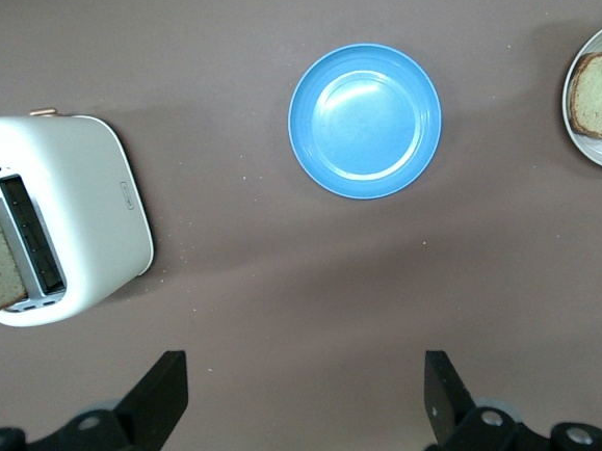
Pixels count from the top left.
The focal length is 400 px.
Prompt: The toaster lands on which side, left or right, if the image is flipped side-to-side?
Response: Right.

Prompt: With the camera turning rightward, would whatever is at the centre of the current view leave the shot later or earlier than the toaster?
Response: Later.

